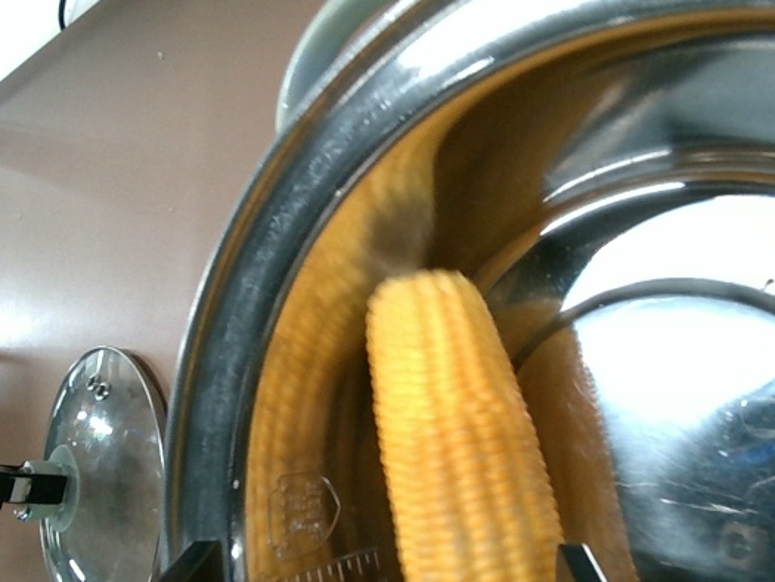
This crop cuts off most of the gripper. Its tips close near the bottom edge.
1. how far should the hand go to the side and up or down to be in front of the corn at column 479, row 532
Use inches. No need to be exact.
1 inch right, 0 inches up
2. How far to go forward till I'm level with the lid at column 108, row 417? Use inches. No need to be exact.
12 inches
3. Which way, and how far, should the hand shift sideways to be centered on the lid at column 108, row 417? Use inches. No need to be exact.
10 inches left
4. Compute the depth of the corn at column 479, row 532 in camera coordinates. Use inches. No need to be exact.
6 inches
